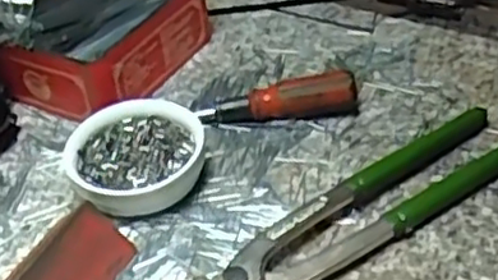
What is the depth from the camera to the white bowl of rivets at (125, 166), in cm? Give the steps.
Edges: (62, 157), (205, 157)
Physical size across the line of sight ≈ 7.5 cm
Apparent size = 205 − 62 = 143 px
Focal length ≈ 810 px
Depth = focal length × physical size / apparent size = 810 × 7.5 / 143 = 42.5 cm
